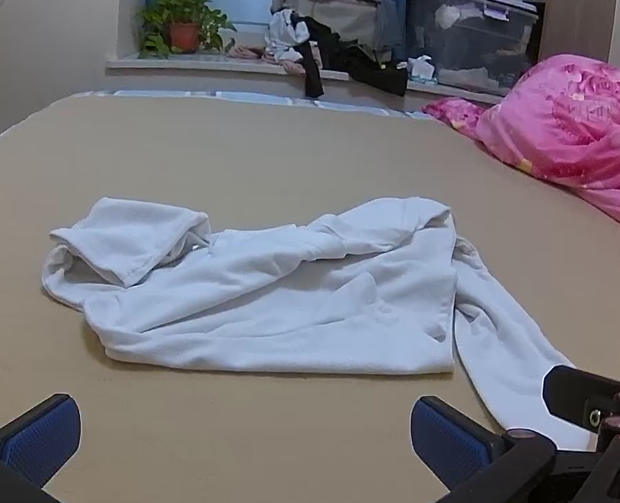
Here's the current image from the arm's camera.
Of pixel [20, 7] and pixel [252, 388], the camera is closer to pixel [252, 388].
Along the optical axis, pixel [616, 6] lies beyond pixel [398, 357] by 1.55m.
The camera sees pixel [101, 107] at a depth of 1.27m.
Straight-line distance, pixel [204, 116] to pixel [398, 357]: 0.98m.
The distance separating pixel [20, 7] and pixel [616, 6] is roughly 2.73m.
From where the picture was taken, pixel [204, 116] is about 1.25m away.
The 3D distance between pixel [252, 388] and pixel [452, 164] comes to 0.89m.
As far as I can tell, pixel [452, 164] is 1.13m from the camera.
